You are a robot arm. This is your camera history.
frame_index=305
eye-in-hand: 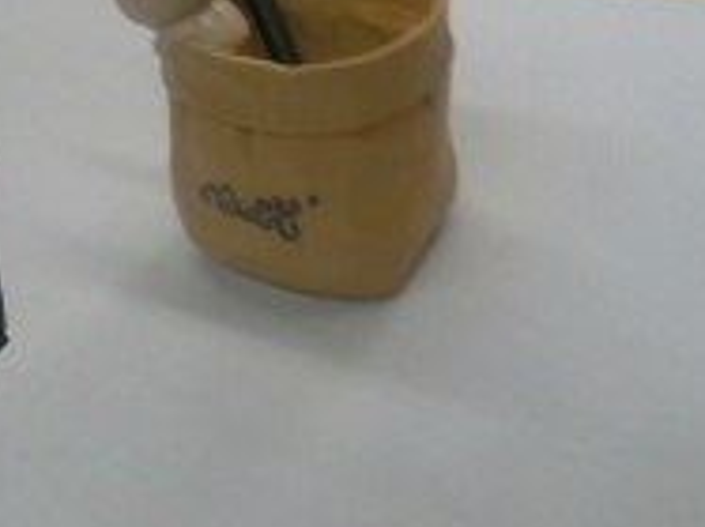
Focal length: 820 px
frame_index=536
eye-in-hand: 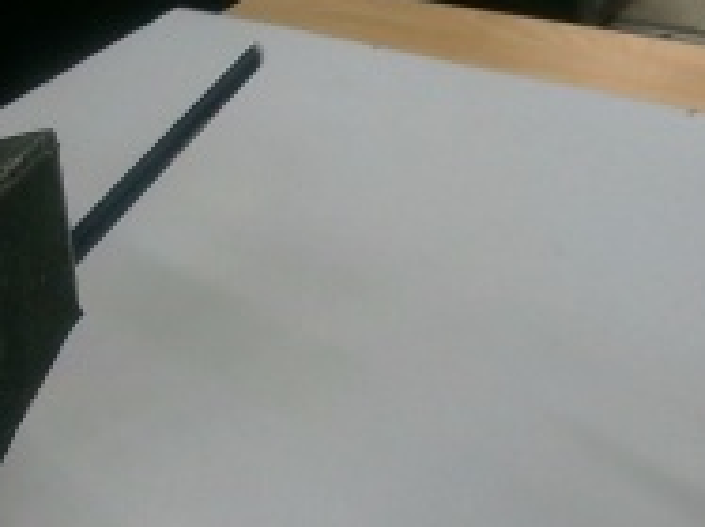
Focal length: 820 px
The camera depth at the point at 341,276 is 356 mm.
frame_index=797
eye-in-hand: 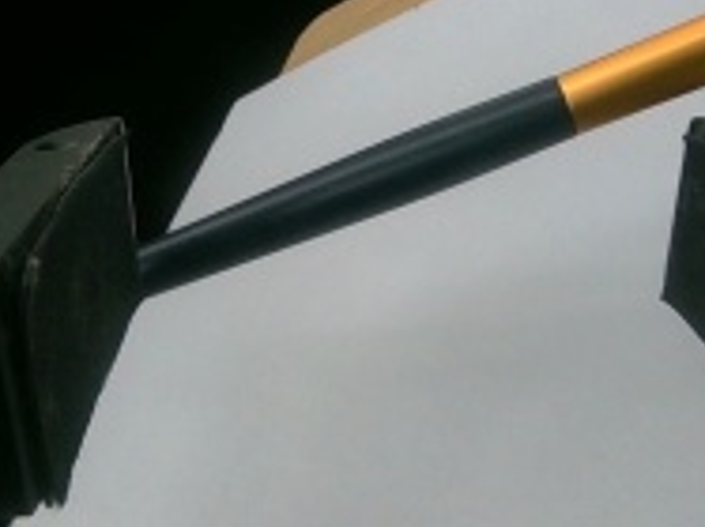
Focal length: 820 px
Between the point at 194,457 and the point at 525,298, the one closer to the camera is the point at 525,298.
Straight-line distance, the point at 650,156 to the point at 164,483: 261 mm.
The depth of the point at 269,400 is 366 mm.
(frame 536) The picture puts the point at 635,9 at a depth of 1898 mm.
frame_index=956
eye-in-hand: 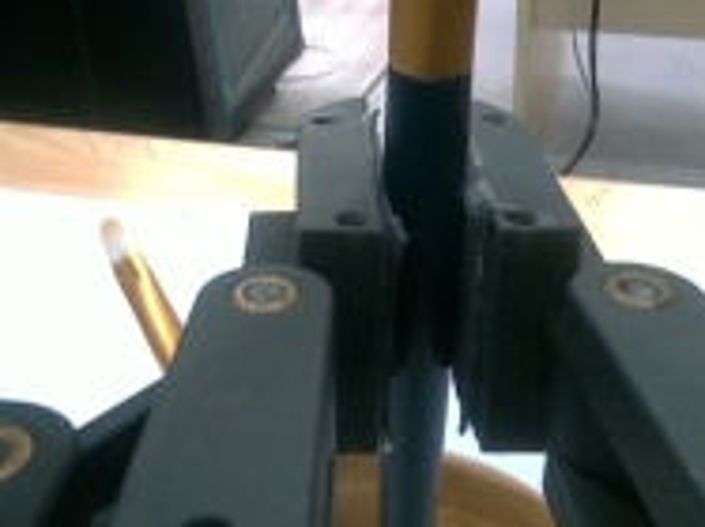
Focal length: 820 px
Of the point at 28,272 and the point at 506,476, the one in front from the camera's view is the point at 506,476.
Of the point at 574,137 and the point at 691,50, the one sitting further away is the point at 691,50.
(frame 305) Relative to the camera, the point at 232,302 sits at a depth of 243 mm.
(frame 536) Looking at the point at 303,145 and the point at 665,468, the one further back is the point at 303,145.
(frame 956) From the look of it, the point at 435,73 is 85 mm from the camera.
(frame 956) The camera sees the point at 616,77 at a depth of 2076 mm.
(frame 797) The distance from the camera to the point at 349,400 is 325 mm.
